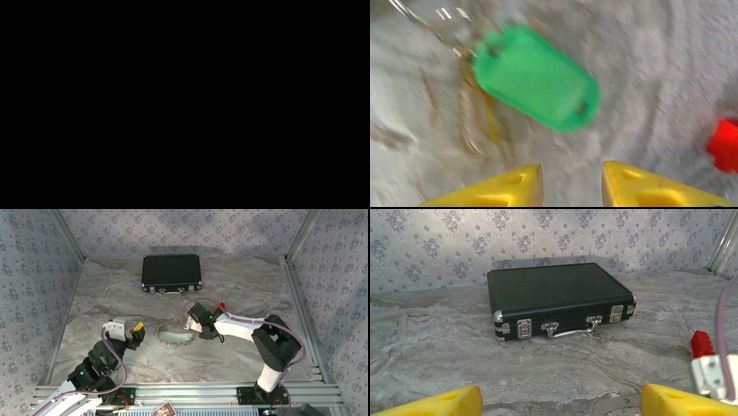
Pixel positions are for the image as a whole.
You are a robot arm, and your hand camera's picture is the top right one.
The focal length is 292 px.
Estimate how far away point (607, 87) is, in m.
0.107
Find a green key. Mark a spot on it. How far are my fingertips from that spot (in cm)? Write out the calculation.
Where the fingertips would meet: at (573, 176), depth ≈ 9.3 cm
Green key: at (536, 77), depth ≈ 8.8 cm
Ahead = object depth − fingertip depth = 8.8 − 9.3 = -0.5 cm
Right of the fingertips ≈ -1.1 cm
Down from the fingertips ≈ -3.2 cm
Total distance = √(ahead² + right² + down²) = √((-0.5)² + (-1.1)² + (-3.2)²) = 3.4 cm
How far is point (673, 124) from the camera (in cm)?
13.0
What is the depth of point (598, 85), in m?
0.104
